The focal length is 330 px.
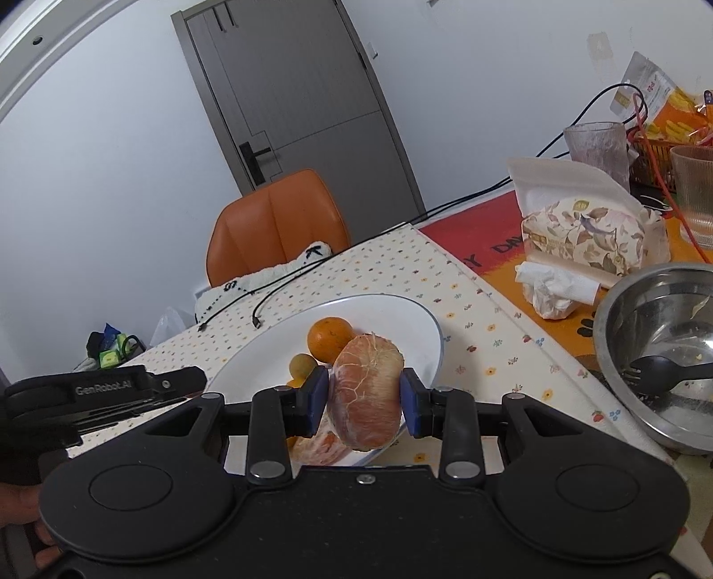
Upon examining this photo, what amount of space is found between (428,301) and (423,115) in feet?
4.106

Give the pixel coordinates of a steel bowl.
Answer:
[685, 330]

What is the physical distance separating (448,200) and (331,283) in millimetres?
1170

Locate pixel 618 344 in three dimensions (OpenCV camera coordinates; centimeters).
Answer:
(14.8, 2.9, 15.3)

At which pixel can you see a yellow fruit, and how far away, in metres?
[301,365], 0.272 metres

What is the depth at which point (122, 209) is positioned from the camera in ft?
4.712

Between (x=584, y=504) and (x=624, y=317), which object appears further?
(x=624, y=317)

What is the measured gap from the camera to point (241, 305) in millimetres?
551

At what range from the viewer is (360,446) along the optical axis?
0.395 ft

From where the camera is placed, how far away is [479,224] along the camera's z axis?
1.538 feet

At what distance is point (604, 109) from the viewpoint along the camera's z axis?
476 mm

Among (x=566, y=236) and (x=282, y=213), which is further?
(x=282, y=213)

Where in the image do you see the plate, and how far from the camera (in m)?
(410, 325), 0.262 m

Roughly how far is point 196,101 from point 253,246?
1.083m

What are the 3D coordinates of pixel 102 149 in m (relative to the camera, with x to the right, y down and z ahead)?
(-1.466, -0.803, 1.277)

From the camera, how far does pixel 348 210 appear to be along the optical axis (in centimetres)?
175.5

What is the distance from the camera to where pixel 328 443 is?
0.626 feet

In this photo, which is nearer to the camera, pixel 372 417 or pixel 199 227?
pixel 372 417

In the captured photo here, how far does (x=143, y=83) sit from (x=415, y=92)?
4.703ft

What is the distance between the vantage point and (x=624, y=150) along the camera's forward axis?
250 millimetres
